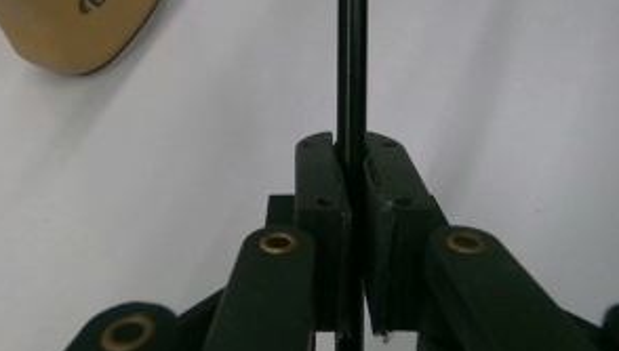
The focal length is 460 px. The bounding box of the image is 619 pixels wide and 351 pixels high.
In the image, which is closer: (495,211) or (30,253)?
(495,211)

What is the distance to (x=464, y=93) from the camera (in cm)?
16.7

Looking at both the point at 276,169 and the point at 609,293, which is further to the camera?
the point at 276,169

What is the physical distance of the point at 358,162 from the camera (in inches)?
3.25

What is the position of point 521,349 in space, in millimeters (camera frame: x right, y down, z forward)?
(20, 16, 44)

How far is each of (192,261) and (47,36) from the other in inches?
4.86

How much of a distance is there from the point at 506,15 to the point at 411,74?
0.145 ft

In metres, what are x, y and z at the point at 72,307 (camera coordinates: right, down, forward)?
(-0.089, 0.050, 0.172)

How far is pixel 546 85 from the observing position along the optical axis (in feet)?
0.524

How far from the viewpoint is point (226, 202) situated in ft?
0.569

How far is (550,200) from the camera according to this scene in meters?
0.144

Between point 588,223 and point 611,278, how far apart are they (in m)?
0.016

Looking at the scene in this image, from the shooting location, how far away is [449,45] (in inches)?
6.96

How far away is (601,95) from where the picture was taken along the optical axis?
6.01 inches

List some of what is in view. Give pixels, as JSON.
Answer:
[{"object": "brush", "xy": [352, 19]}]

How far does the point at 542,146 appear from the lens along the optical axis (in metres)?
0.151

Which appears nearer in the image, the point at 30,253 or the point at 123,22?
the point at 30,253

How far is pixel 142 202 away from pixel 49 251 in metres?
0.043
